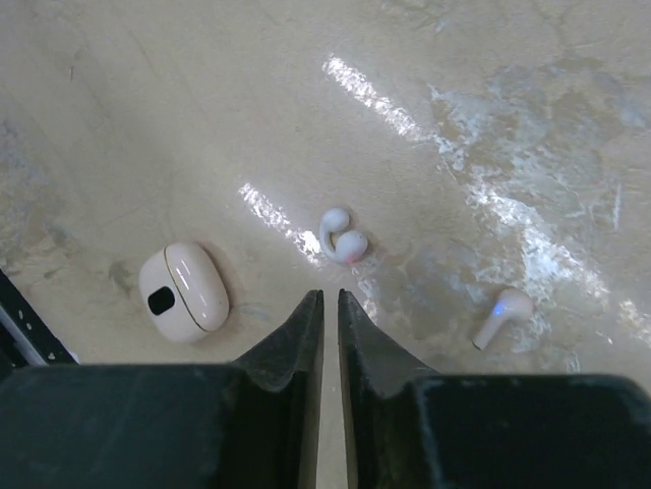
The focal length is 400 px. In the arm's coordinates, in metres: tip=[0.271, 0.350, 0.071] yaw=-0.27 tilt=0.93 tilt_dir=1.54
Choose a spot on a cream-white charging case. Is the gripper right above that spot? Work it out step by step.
Cream-white charging case: at (181, 285)
Going straight down, the gripper lands at: (364, 287)
Gap right in the image ≈ -0.092 m
Gap up in the image ≈ 0.000 m
Image right, in the arm's axes = (cos(yaw), sin(yaw)) = (cos(-0.27), sin(-0.27)) = (0.964, -0.267)
Image up, in the arm's axes = (-sin(yaw), cos(yaw)) = (0.267, 0.964)
Move = gap right × image right + gap up × image up = -0.092 × (0.964, -0.267) + 0.000 × (0.267, 0.964) = (-0.089, 0.025) m
New position = tip + move = (0.271, 0.350) + (-0.089, 0.025) = (0.182, 0.375) m
Length of the move = √((-0.089)² + 0.025²) = 0.092 m
Lined up (within 0.02 m)? 0.092 ≥ 0.02, so no
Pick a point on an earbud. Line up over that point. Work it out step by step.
Earbud: at (351, 247)
Going straight down, the gripper lands at: (364, 287)
Gap right in the image ≈ -0.005 m
Gap up in the image ≈ 0.021 m
Image right, in the arm's axes = (cos(yaw), sin(yaw)) = (cos(-0.27), sin(-0.27)) = (0.964, -0.267)
Image up, in the arm's axes = (-sin(yaw), cos(yaw)) = (0.267, 0.964)
Move = gap right × image right + gap up × image up = -0.005 × (0.964, -0.267) + 0.021 × (0.267, 0.964) = (0.001, 0.022) m
New position = tip + move = (0.271, 0.350) + (0.001, 0.022) = (0.272, 0.372) m
Length of the move = √(0.001² + 0.022²) = 0.022 m
Lined up before moving (within 0.02 m)? 0.022 ≥ 0.02, so no
